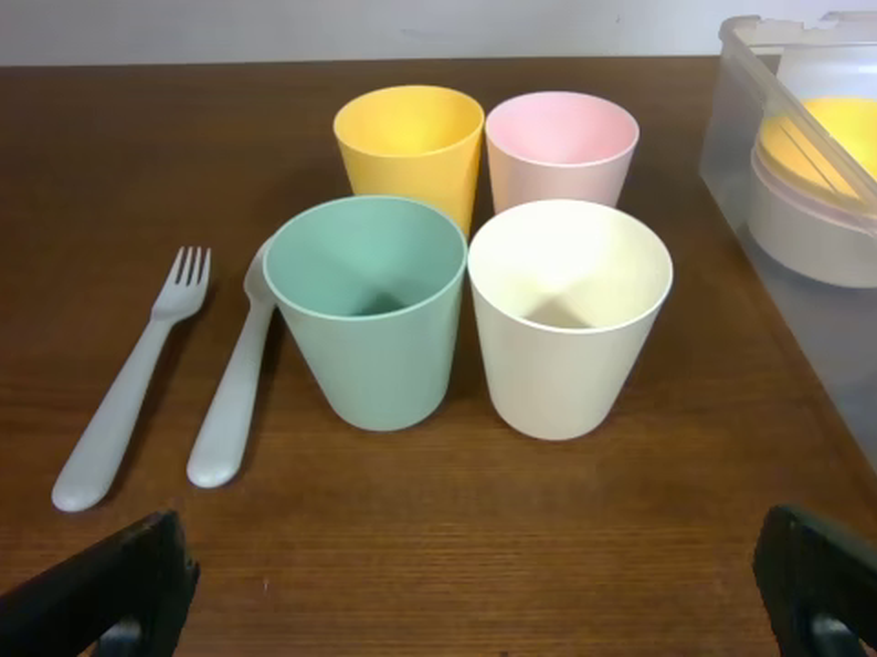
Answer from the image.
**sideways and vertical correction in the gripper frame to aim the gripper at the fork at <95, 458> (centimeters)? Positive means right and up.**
(-17, -9)

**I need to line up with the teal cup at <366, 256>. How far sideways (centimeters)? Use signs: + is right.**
-5

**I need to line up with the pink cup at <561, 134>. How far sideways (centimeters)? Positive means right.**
+4

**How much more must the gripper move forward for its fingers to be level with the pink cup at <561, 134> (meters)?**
0.28

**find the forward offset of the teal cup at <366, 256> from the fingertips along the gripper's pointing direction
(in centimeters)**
19

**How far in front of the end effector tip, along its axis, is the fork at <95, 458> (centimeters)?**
13

